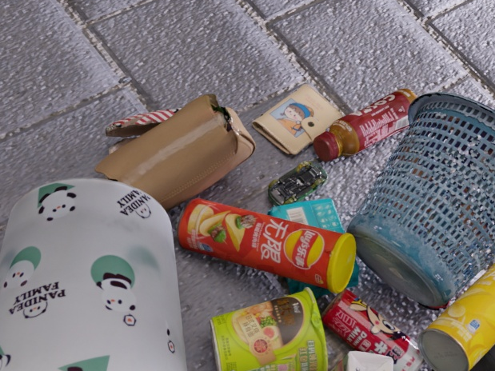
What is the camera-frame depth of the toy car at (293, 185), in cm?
100.9
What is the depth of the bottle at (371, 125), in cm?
107.0
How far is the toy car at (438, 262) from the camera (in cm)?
98.6
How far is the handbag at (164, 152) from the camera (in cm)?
90.8
